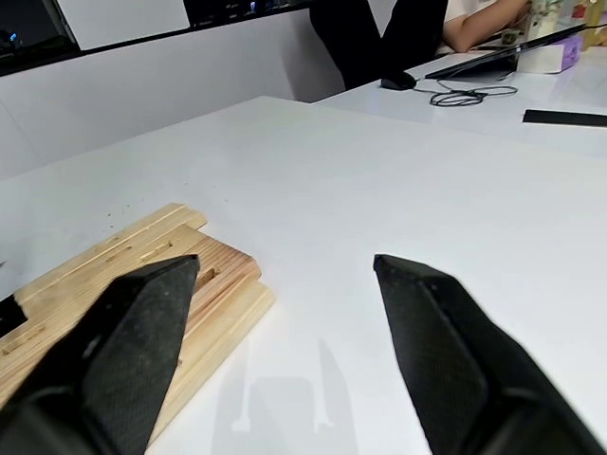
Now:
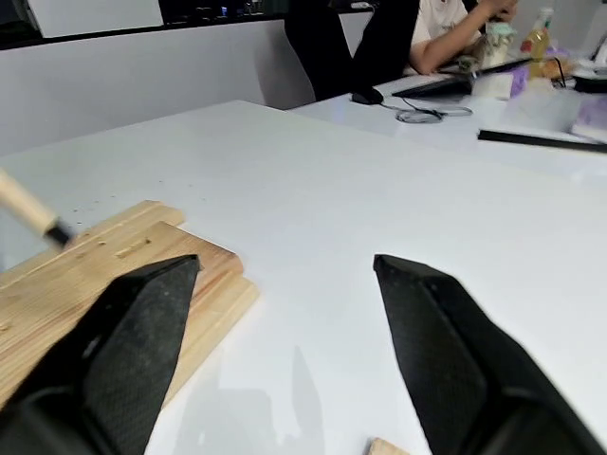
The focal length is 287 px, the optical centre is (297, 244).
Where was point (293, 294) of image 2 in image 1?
[311, 298]
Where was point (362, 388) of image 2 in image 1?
[381, 403]
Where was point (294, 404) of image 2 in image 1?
[307, 417]
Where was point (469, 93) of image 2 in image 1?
[514, 69]
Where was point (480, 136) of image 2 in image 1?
[525, 117]
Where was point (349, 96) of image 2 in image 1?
[378, 82]
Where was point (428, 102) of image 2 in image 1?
[466, 83]
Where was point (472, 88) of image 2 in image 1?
[517, 63]
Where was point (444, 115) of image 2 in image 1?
[484, 95]
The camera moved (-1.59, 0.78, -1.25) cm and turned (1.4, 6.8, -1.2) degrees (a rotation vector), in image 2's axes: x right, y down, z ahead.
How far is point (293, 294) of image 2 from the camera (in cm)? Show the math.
Match in image 1: (311, 298)
Lens distortion: small
Corrected for the turn = (311, 298) rotated by (-1.4, -6.8, 1.2) degrees = (276, 305)
Parallax in x = 276 - 293 = -17 px
Pixels from centre = 276 - 297 = -21 px
Depth = (focal length · move right - pixels from centre · move ahead) / parallax = (287 · (-1.59) - (-21) · (-1.25)) / (-17) = (-456.33 - 26.25) / (-17) = -482.58 / (-17) = 28.4 cm
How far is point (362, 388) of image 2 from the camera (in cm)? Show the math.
Match in image 1: (381, 403)
Lens distortion: small
Corrected for the turn = (381, 403) rotated by (-1.4, -6.8, 1.2) degrees = (343, 409)
Parallax in y = 409 - 388 = 21 px
Pixels from centre = 409 - 244 = 165 px
Depth = (focal length · move down - pixels from centre · move ahead) / parallax = (287 · 0.78 - 165 · (-1.25)) / 21 = (223.86 - (-206.25)) / 21 = 430.11 / 21 = 20.5 cm
